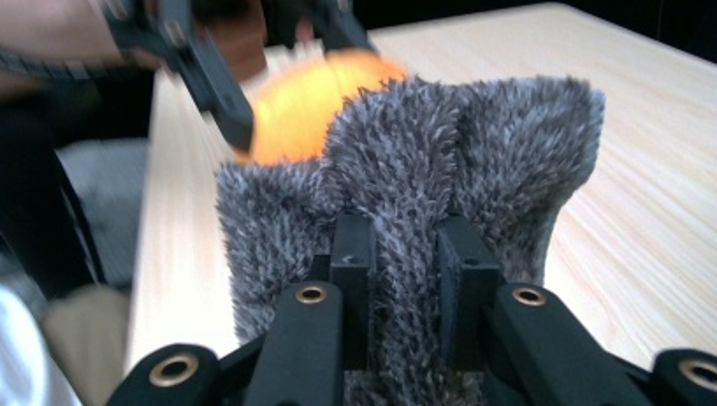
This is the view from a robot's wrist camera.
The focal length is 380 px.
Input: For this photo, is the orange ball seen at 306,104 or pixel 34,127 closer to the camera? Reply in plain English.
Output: Of the orange ball seen at 306,104 and pixel 34,127, the one in front from the camera's view is the orange ball seen at 306,104.
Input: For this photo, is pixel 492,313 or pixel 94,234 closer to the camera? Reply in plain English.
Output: Of pixel 492,313 and pixel 94,234, the one in front from the camera's view is pixel 492,313.
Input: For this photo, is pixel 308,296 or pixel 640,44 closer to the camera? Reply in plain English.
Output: Of pixel 308,296 and pixel 640,44, the one in front from the camera's view is pixel 308,296.
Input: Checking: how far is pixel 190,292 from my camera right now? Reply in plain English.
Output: Measured from the camera, pixel 190,292 is 233 mm away.
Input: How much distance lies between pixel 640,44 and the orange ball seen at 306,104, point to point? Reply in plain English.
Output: The distance separating pixel 640,44 and the orange ball seen at 306,104 is roughly 528 mm.
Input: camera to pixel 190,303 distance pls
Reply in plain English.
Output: Pixel 190,303 lies at roughly 227 mm from the camera.
